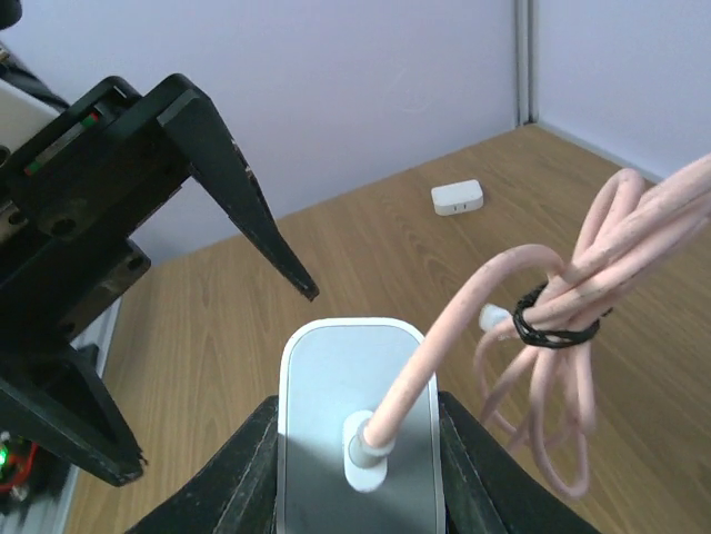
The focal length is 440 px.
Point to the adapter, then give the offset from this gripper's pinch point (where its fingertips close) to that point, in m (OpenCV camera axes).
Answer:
[356, 379], offset (-0.001, -0.014, -0.020)

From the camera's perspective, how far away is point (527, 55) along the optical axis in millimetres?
691

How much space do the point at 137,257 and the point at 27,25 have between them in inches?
20.93

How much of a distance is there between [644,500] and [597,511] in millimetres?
31

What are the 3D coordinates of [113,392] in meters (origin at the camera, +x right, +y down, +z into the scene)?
(-0.274, 0.139, 0.485)

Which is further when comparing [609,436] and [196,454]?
[196,454]

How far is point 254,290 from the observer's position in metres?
0.562

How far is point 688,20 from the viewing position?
43.7 centimetres

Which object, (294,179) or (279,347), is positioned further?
(294,179)

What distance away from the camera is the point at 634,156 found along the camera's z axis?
57.2cm

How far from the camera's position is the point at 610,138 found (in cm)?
60.2

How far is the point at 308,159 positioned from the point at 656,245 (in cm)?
65.9

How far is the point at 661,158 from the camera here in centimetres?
53.3

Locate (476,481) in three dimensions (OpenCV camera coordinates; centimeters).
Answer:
(1.7, 3.0, 6.1)

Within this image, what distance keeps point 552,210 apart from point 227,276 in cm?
43.6

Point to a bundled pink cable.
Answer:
(544, 313)

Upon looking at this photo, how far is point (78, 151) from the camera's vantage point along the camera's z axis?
0.145 meters

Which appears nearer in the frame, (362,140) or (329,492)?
(329,492)

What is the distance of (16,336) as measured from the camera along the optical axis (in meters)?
0.159
